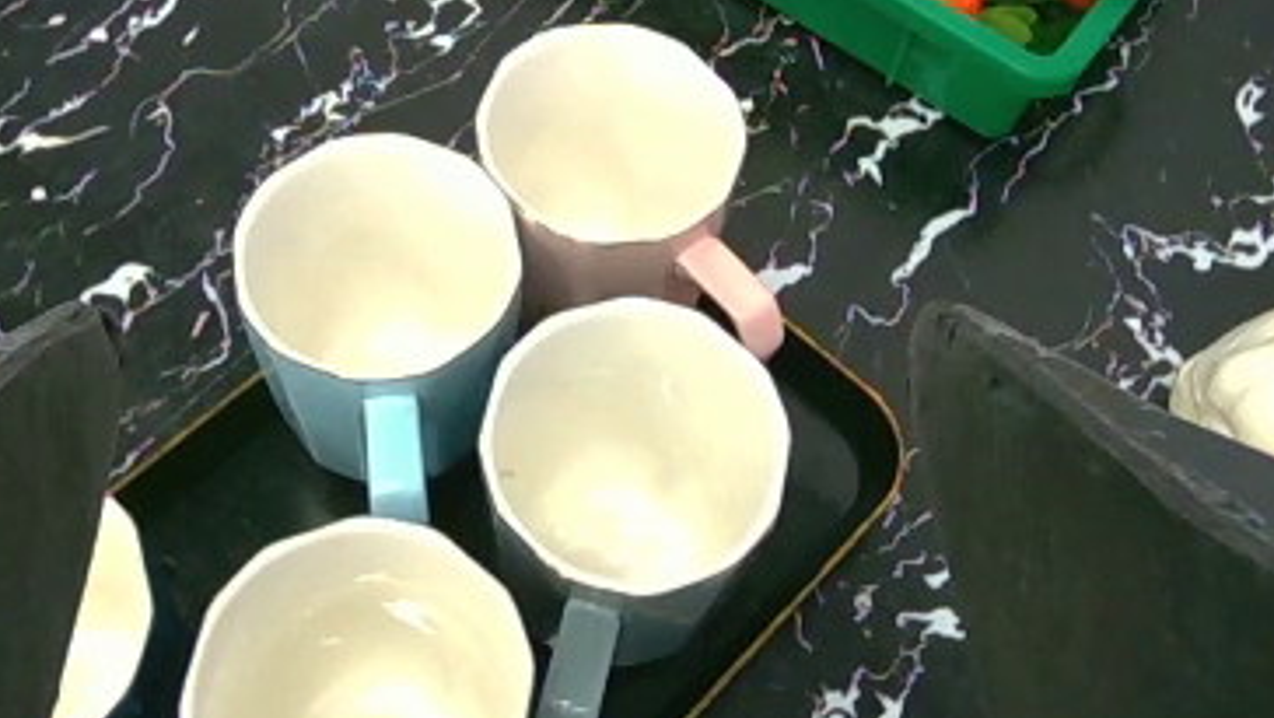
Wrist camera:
For the light blue cup located at 376,250 to get to the pink cup located at 610,134, it must be dragged across the image to the right.
In this picture, the pink cup located at 610,134 is positioned, with respect to the black tray located at 229,488, to the right.
The answer for where the black tray located at 229,488 is vertically in the image relative to the light blue cup located at 376,250 is down.
In image terms, the vertical direction the light blue cup located at 376,250 must move to reach the pink cup located at 610,134 is up.
